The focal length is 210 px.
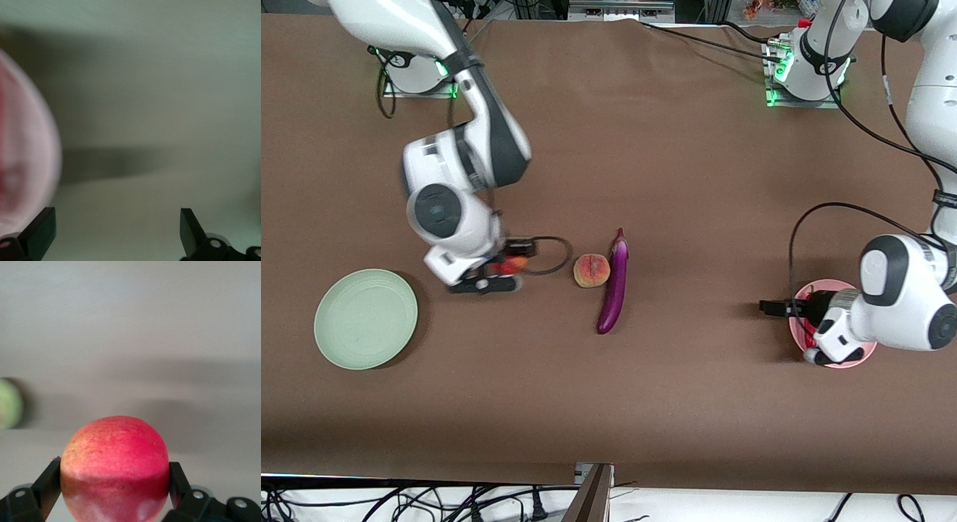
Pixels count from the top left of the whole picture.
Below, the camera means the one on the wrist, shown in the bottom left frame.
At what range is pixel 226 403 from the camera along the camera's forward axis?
10.90 inches

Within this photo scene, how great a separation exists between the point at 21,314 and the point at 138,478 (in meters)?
0.241

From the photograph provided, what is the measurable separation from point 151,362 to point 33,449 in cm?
21.3

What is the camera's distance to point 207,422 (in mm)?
286

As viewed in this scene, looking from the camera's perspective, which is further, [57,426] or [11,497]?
[57,426]

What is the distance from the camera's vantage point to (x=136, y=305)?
24.8 centimetres

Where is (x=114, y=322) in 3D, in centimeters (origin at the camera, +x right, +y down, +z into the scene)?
(-1.9, -8.3, 25.4)

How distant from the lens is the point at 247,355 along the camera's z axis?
0.258 metres

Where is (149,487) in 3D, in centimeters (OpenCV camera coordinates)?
(1.1, 5.6, 12.2)

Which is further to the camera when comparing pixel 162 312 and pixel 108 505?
pixel 162 312

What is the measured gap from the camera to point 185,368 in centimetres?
26.6

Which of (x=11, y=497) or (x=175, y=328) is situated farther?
(x=175, y=328)

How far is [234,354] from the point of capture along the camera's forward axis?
25.9 cm

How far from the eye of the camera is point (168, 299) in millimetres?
244

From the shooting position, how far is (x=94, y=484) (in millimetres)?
118

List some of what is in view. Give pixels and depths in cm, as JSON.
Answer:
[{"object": "round red fruit", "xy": [114, 467], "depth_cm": 12.0}]

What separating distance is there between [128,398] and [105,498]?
0.564 ft

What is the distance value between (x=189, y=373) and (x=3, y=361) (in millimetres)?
242
